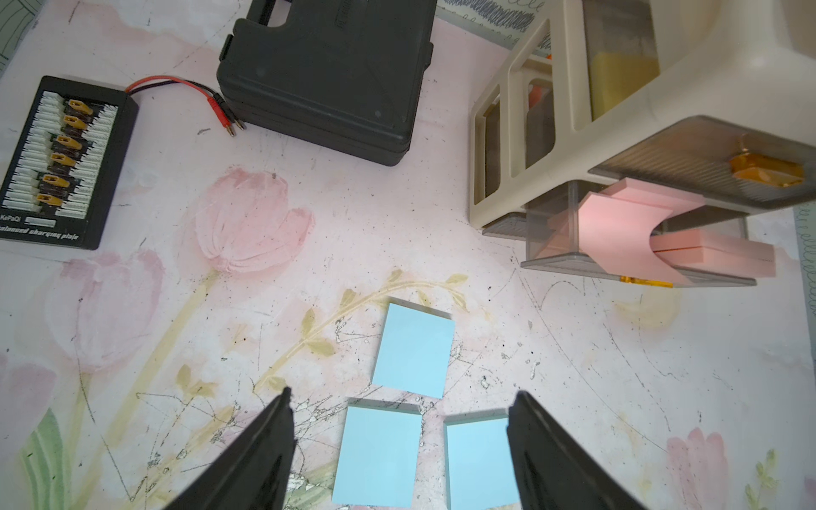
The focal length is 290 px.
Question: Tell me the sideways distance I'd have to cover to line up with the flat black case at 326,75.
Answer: Left by 2.9 inches.

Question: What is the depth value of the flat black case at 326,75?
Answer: Approx. 10.8 inches.

